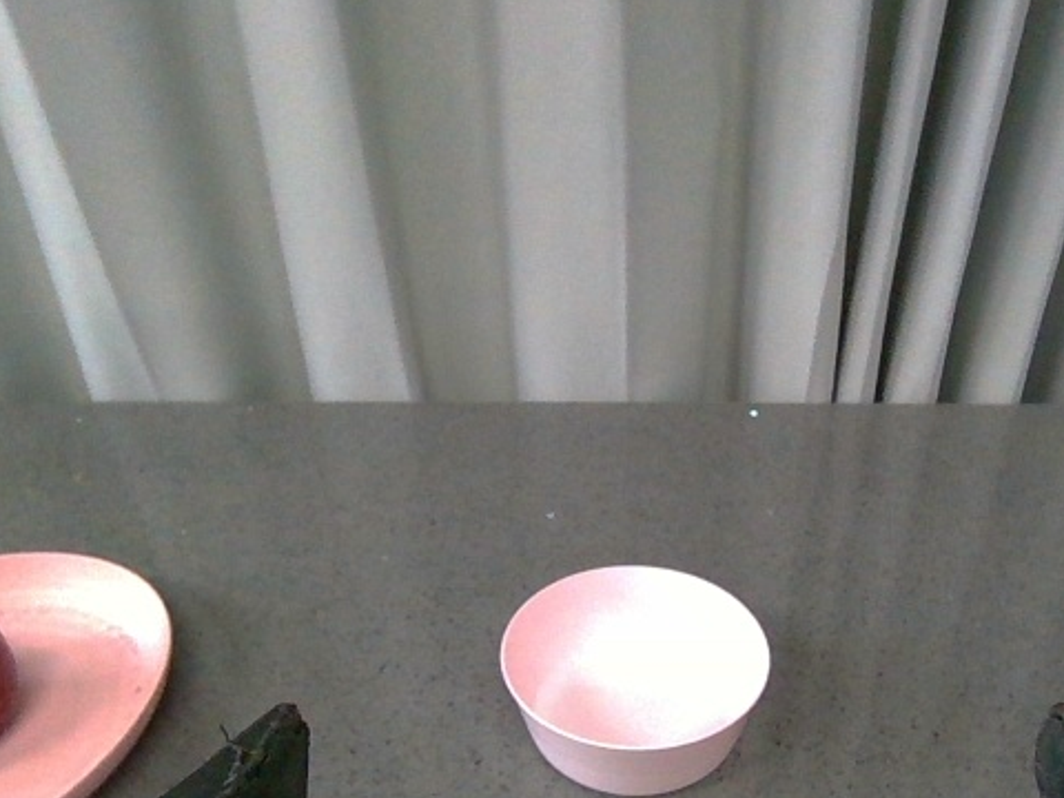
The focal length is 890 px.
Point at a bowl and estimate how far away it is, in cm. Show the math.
Position in the image: (637, 679)
Endpoints: (512, 616), (742, 731)
Size in the image = sqrt((742 - 512)**2 + (731 - 616)**2) = 257 px
True size ~ 12.2 cm
Depth = focal length * true size / size in the image = 890 * 12.2 / 257 = 42.2 cm
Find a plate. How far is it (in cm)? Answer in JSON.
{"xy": [69, 679], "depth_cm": 43.9}
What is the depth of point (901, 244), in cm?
64.9
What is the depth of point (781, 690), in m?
0.442
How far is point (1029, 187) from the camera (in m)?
0.606
